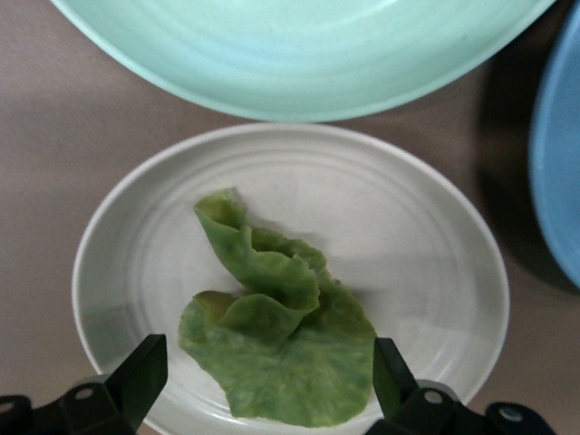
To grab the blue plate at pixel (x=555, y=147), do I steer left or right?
right
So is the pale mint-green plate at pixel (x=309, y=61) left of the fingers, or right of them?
right
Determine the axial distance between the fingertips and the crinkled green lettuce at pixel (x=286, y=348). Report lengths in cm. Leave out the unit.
2.0
